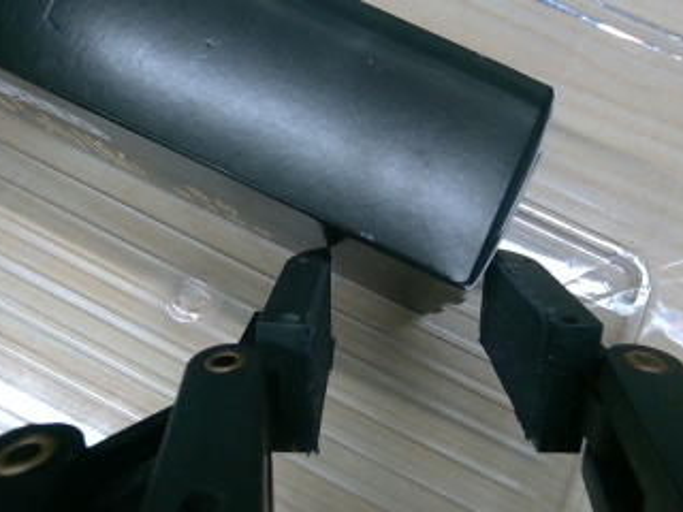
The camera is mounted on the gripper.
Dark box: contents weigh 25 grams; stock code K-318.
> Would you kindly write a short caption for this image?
Two dark gripper jaws are poised at the end of a dark box with a smooth top.
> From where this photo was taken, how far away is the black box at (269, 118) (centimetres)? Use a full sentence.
The black box at (269, 118) sits 8.3 centimetres from the camera.
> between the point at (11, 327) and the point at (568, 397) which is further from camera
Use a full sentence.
Of the point at (11, 327) and the point at (568, 397), the one farther from the camera is the point at (11, 327).
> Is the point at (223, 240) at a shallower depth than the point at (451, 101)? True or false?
False
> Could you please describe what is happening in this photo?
A gripper with two dark, hinged jaws reaches in from the bottom of the view, with its tips near one end of a dark box-like object. The object has a smooth, slightly shiny top and faint gold-coloured print along its side. Ridged clear plastic lies over a pale, wood-look surface.
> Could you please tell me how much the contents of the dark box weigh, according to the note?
The contents of the dark box weigh 25 grams.
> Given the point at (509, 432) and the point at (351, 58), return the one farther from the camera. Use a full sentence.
Out of the point at (509, 432) and the point at (351, 58), the one further from the camera is the point at (509, 432).
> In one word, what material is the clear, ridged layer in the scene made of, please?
Plastic
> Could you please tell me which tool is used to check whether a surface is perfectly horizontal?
A spirit level
